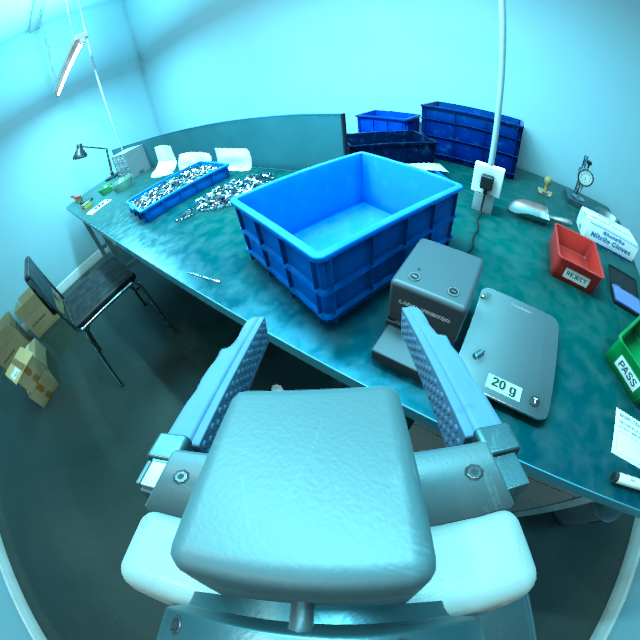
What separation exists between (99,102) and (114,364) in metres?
2.540

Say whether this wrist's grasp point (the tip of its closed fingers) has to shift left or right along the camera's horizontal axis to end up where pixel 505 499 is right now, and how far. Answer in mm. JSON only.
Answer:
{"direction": "right", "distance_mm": 30}

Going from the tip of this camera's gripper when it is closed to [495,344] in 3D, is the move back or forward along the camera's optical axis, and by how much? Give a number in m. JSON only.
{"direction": "forward", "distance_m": 0.217}

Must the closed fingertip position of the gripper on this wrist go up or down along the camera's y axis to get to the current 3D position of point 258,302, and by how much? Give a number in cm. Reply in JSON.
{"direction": "up", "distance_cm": 3.6}

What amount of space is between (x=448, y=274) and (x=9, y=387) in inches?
124.49

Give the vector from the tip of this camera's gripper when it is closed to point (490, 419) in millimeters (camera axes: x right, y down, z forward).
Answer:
(45, 28, -95)

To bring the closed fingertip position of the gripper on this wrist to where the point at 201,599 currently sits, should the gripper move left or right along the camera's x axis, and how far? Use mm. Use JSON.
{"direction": "left", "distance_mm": 27}

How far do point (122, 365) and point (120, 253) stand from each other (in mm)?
1566

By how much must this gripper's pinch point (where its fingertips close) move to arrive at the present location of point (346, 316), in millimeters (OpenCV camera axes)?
(37, -9, 311)

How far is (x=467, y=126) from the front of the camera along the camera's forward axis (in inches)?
31.03

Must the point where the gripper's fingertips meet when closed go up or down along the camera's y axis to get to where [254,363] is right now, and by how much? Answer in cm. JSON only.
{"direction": "down", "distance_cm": 2.0}

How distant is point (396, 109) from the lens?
1.121 m

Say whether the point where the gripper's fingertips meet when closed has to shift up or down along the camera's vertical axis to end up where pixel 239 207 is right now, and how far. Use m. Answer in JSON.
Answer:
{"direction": "up", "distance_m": 0.211}

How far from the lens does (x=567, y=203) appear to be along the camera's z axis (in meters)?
0.719

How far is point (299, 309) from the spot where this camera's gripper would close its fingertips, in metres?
0.338

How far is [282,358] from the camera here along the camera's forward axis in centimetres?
134.0

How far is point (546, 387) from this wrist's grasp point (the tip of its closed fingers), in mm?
379

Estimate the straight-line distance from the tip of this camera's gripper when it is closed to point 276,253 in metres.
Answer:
0.346

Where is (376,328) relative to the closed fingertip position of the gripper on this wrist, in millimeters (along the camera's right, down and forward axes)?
(84, 11, 288)

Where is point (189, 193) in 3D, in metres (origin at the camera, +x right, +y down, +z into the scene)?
(-0.506, -0.490, 0.944)
